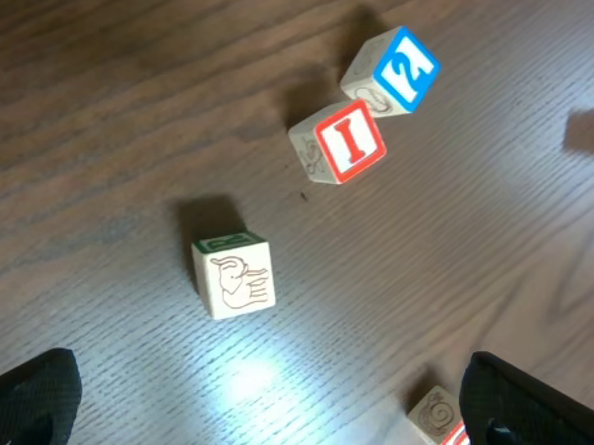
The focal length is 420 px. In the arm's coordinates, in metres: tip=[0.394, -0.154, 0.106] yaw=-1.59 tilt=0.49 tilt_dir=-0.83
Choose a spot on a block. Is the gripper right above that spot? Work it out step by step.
Block: at (233, 263)
Going straight down, the gripper lands at: (178, 266)
Gap right in the picture ~ 0.018 m
Gap up in the picture ~ 0.006 m
Picture right, in the arm's axes = (cos(yaw), sin(yaw)) = (cos(-1.59), sin(-1.59)) = (-0.019, -1.000)
Picture up, in the arm's axes = (-sin(yaw), cos(yaw)) = (1.000, -0.019)
Move = gap right * picture right + gap up * picture up = 0.018 * (-0.019, -1.000) + 0.006 * (1.000, -0.019) = (0.006, -0.018) m
Target = tip + move = (0.394, -0.154) + (0.006, -0.018) = (0.400, -0.172) m
Distance to move = sqrt(0.006**2 + (-0.018)**2) = 0.019 m
Lined up (within 0.02 m)? 0.019 < 0.02, so yes
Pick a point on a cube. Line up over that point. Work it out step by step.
Cube: at (394, 70)
Going straight down, the gripper lands at: (178, 266)
Gap right in the picture ~ 0.095 m
Gap up in the picture ~ 0.093 m
Picture right, in the arm's axes = (cos(yaw), sin(yaw)) = (cos(-1.59), sin(-1.59)) = (-0.019, -1.000)
Picture up, in the arm's axes = (-sin(yaw), cos(yaw)) = (1.000, -0.019)
Move = gap right * picture right + gap up * picture up = 0.095 * (-0.019, -1.000) + 0.093 * (1.000, -0.019) = (0.091, -0.097) m
Target = tip + move = (0.394, -0.154) + (0.091, -0.097) = (0.485, -0.251) m
Distance to move = sqrt(0.091**2 + (-0.097)**2) = 0.133 m
Lined up before moving (within 0.02 m)? 0.133 >= 0.02, so no
